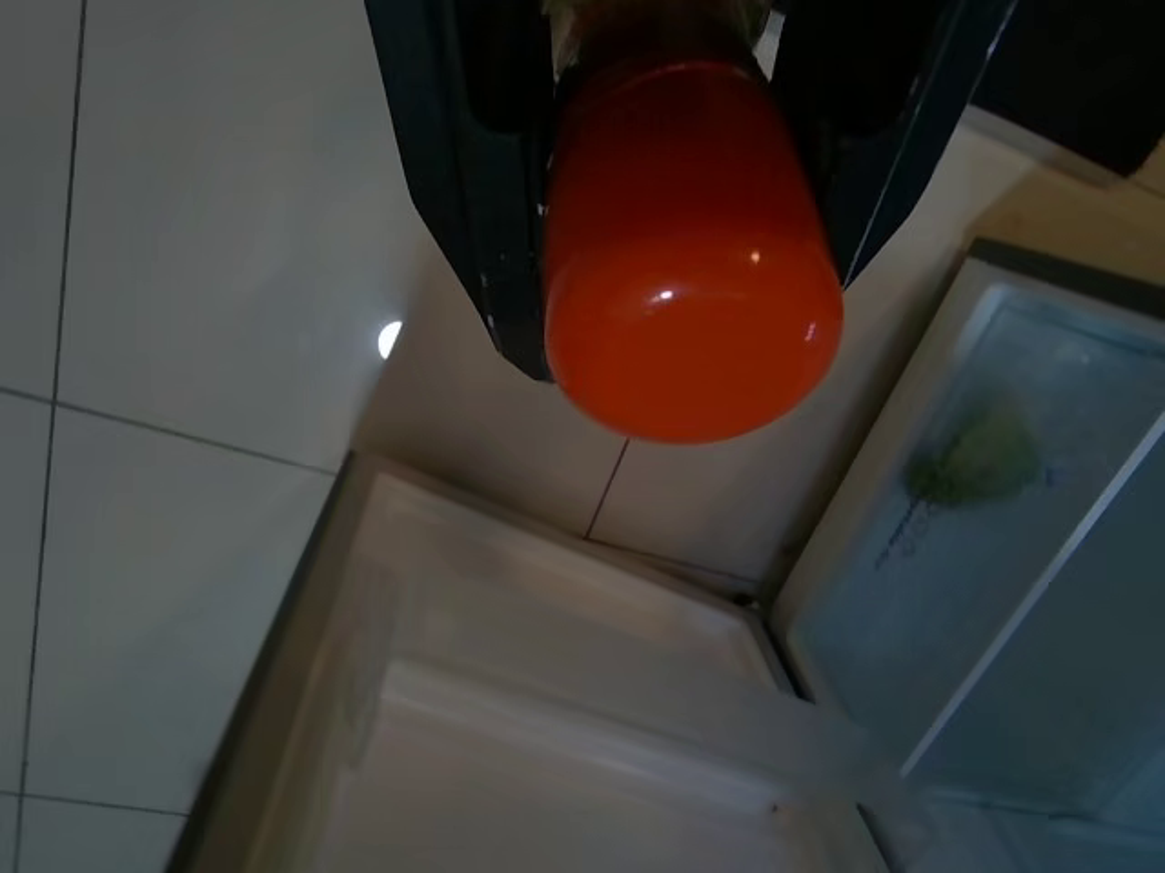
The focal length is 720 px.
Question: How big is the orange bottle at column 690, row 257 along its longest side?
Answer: 4 centimeters.

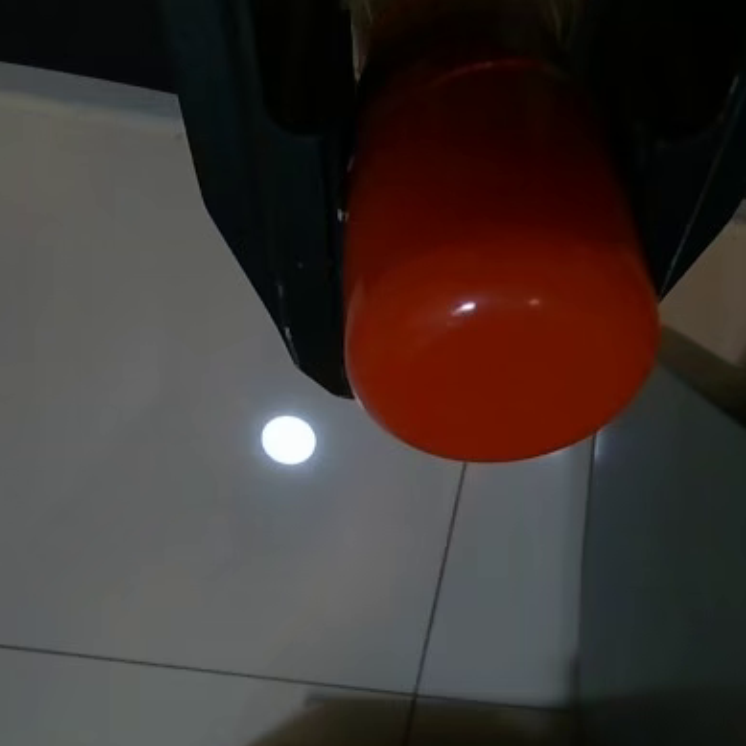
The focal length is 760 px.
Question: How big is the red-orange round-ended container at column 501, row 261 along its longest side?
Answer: 4 centimeters.

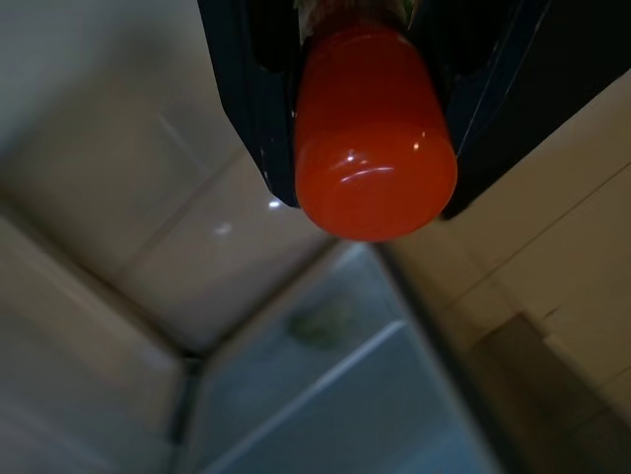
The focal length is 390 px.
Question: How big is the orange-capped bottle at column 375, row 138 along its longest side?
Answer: 4 centimeters.

